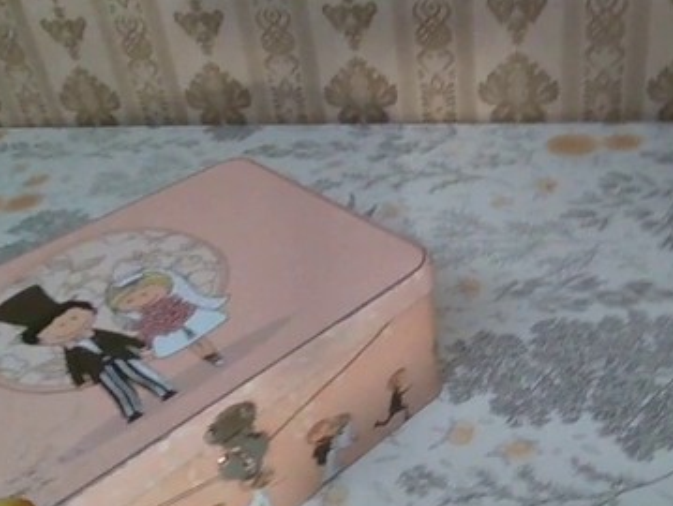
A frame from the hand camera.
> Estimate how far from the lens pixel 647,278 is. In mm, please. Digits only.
431
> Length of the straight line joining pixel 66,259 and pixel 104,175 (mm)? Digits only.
293
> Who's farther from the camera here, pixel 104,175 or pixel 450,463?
pixel 104,175
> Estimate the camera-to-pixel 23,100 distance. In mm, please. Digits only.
778
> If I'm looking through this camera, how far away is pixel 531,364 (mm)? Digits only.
388
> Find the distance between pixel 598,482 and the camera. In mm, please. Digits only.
321
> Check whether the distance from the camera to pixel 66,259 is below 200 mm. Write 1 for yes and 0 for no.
0
